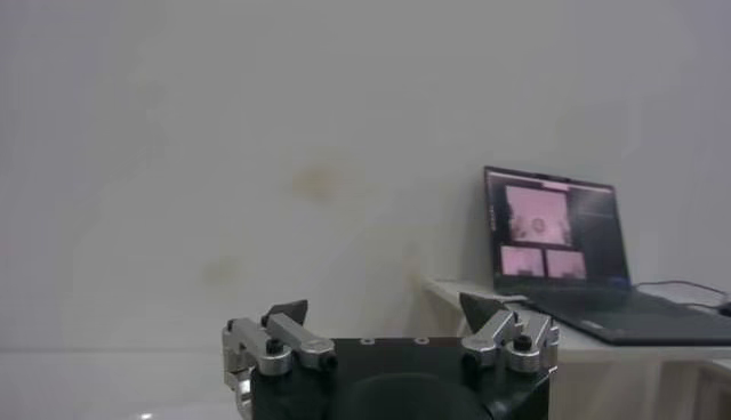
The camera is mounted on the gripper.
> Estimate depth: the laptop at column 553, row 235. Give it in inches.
31.9 in
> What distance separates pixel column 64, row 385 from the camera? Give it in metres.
0.515 m
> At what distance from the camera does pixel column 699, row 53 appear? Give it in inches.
40.5 in
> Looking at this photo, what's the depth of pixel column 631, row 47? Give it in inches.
37.5 in
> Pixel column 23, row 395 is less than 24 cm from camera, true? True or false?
false
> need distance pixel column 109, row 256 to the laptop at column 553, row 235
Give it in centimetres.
84.7 cm
